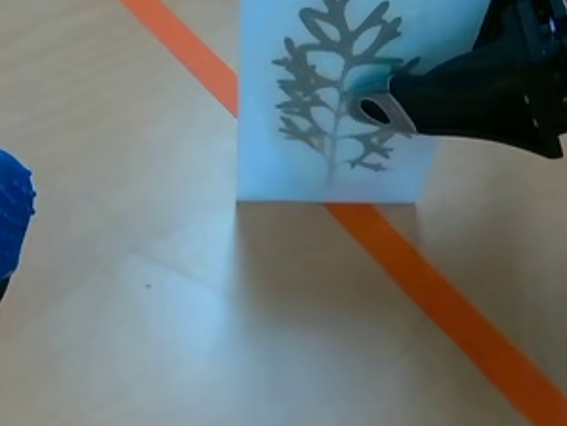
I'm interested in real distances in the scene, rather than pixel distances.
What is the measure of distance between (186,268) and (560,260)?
0.570 ft

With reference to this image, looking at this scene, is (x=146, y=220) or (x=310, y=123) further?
(x=146, y=220)

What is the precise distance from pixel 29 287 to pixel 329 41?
17.2 centimetres

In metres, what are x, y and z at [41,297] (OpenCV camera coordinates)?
(-0.107, 0.037, 0.334)

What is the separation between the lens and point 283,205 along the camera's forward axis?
1.198ft

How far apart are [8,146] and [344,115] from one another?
0.176 m

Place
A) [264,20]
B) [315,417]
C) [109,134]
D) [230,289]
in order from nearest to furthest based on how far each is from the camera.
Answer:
[264,20] < [315,417] < [230,289] < [109,134]

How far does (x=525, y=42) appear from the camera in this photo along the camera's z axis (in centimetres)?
25.0

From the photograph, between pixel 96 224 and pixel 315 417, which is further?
pixel 96 224

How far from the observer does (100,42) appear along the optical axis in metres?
0.419

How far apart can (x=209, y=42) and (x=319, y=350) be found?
7.55 inches

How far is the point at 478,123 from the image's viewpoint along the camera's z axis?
0.283 m

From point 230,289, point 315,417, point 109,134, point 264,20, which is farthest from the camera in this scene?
point 109,134

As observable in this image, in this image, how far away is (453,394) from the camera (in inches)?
12.53

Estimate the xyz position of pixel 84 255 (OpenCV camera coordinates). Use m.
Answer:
(-0.091, 0.019, 0.346)

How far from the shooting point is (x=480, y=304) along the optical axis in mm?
341

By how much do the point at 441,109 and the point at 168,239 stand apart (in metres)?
0.142

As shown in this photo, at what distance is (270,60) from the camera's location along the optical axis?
0.293 m

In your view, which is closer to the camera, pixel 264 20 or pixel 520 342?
pixel 264 20

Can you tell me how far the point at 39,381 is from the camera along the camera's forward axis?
31.4cm

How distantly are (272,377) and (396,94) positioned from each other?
12.7 centimetres

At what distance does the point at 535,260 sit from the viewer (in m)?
0.354

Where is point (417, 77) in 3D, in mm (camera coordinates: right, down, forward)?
(52, -53, 290)
